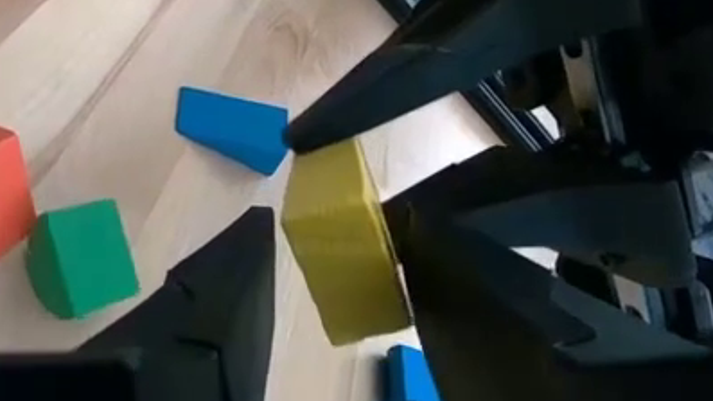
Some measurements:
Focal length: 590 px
By the rule that equal-sized things look smaller with distance, which of two equal-sized objects at these positions would seem largest, the small green block at column 81, row 265 or the yellow block at column 333, row 209?
the yellow block
If this photo were rotated 90 degrees counterclockwise, would the yellow block at column 333, row 209 be above or below the small green block at column 81, row 265?
above
Towing the small green block at column 81, row 265 and the yellow block at column 333, row 209 away from the lens together, is the yellow block at column 333, row 209 the trailing one?
yes
Scanning the picture left to right like English text, which would you reach first, the yellow block at column 333, row 209 or the small green block at column 81, row 265?
the small green block
